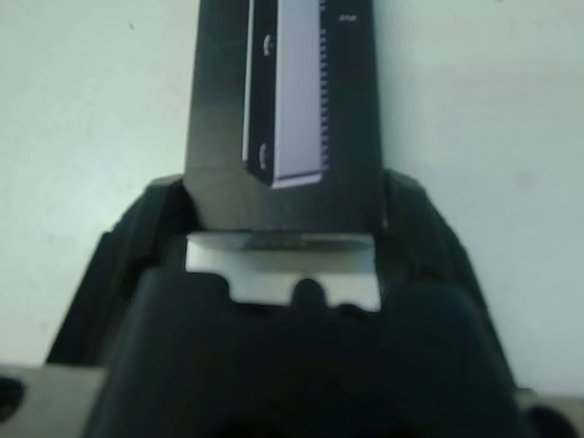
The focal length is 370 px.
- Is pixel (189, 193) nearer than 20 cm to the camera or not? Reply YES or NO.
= YES
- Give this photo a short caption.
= Gripper at a black printed box
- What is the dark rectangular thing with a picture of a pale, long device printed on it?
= A black box
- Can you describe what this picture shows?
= A black gripper reaches around a black box printed with a long, pale device, on a whitish surface.
